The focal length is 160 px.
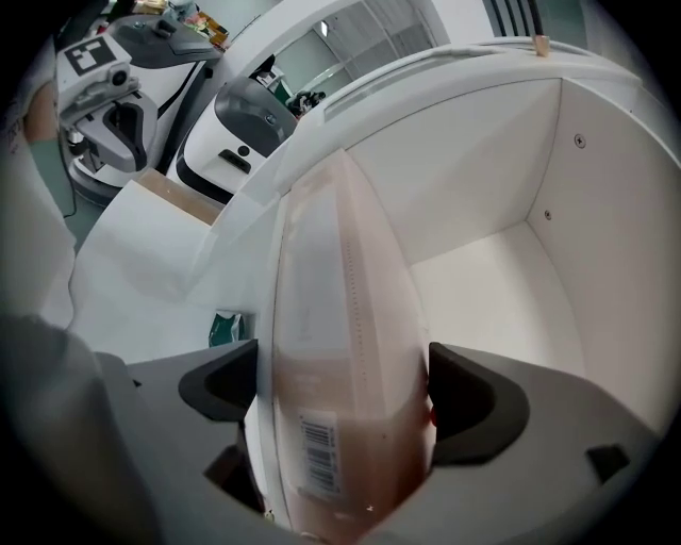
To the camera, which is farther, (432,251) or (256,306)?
(256,306)

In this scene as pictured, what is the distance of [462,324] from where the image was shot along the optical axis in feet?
0.648

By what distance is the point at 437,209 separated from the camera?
0.535ft

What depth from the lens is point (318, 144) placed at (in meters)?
0.114

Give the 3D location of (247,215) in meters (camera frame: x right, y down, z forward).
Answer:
(-0.251, -0.145, 0.381)

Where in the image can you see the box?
[342, 278]

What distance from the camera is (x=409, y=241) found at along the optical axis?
21.2 cm

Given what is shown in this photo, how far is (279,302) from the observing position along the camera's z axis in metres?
0.080

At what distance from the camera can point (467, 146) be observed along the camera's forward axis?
0.098m

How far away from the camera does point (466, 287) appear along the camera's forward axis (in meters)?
0.211

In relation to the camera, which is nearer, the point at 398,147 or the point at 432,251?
the point at 398,147

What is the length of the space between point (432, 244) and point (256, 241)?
247 millimetres

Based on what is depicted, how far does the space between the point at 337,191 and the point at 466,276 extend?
24.2 cm

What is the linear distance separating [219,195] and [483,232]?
3.121 ft

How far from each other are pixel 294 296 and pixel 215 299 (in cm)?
44.4

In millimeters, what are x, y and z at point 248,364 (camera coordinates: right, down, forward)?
(-43, 44, 62)

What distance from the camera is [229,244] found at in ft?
0.643

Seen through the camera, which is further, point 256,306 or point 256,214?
point 256,306

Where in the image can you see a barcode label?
(316, 455)
